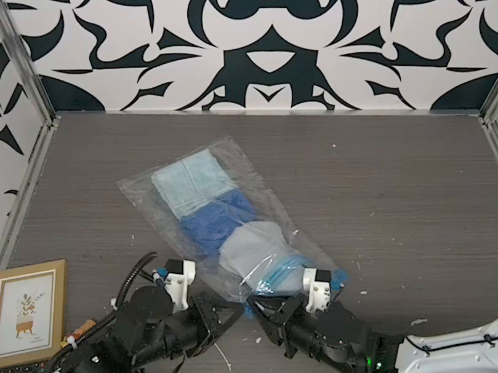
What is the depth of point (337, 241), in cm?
99.6
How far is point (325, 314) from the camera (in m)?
0.643
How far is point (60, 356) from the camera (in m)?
0.609
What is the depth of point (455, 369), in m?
0.534
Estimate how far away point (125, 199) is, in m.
1.032
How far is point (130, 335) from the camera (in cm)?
59.1
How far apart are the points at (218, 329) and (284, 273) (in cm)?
14.7
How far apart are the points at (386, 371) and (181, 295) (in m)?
0.315
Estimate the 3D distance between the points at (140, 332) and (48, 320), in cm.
37.2
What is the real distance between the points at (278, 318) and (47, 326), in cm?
45.4
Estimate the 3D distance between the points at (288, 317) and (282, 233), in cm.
26.4
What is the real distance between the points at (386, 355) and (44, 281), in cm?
65.5
